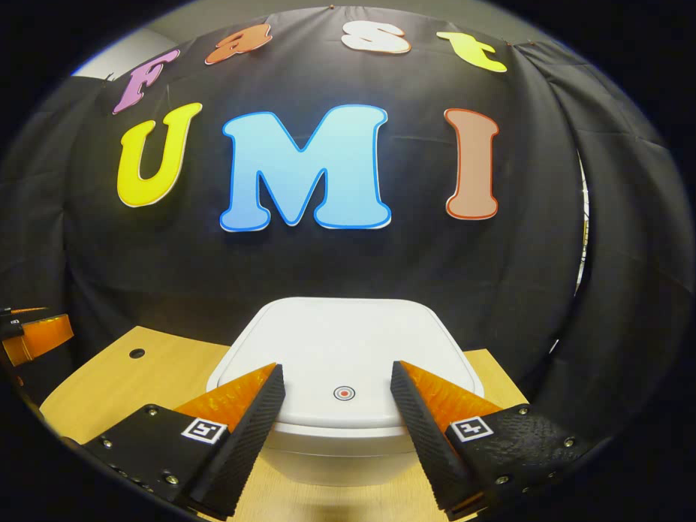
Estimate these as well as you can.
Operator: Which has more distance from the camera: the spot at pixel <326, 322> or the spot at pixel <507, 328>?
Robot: spot at pixel <507, 328>
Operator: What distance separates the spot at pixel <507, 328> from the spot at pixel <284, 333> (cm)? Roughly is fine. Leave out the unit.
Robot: 61
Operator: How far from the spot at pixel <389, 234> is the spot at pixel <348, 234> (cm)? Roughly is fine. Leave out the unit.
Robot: 8
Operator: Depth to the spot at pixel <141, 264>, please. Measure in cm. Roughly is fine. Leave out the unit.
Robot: 47
